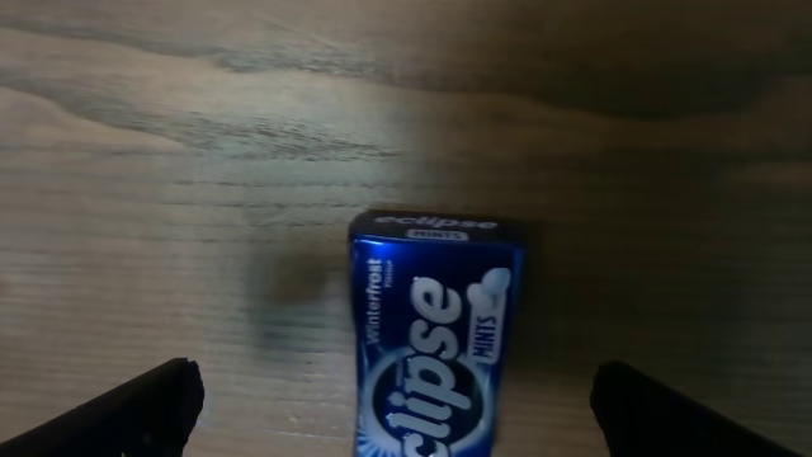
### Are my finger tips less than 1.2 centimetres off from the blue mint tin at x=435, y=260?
no

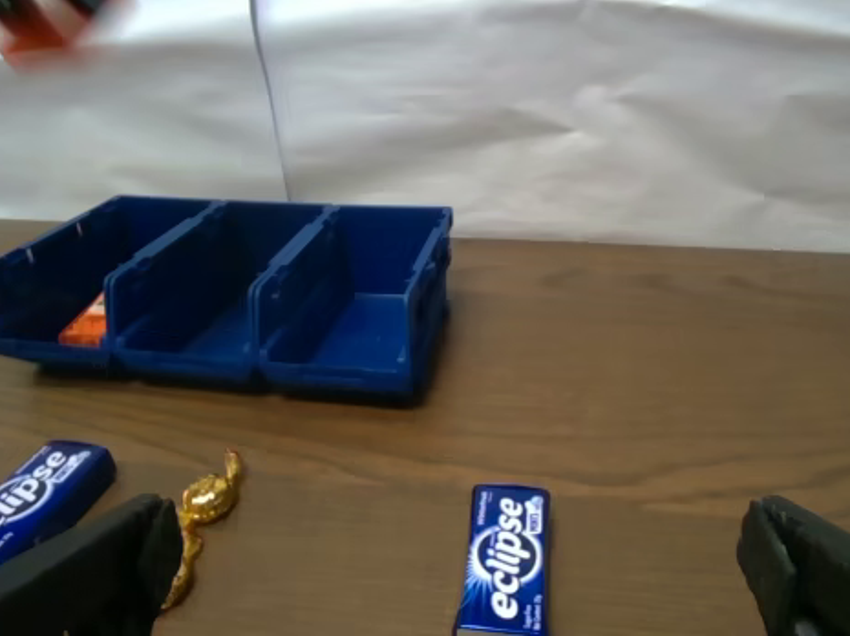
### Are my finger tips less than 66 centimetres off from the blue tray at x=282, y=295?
yes

